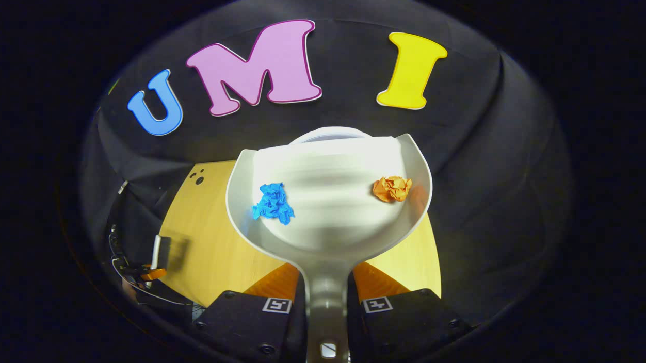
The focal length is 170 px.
Say the depth of point 267,227.
Answer:
15.6 centimetres.
Is point 270,283 further back in the scene than point 224,238? Answer yes or no.
Answer:
No.
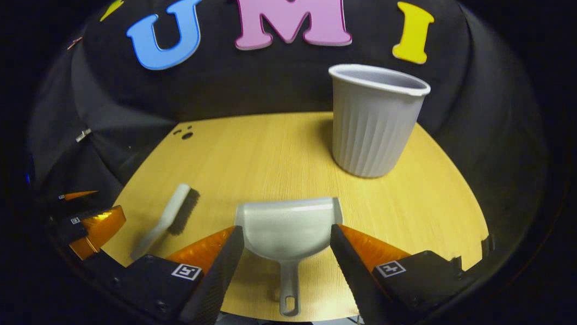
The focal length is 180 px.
Say the depth of point 414,165.
Answer:
41.2 centimetres.
Is point 291,121 further back in the scene than point 289,61? Answer yes or no.
Answer:
Yes.
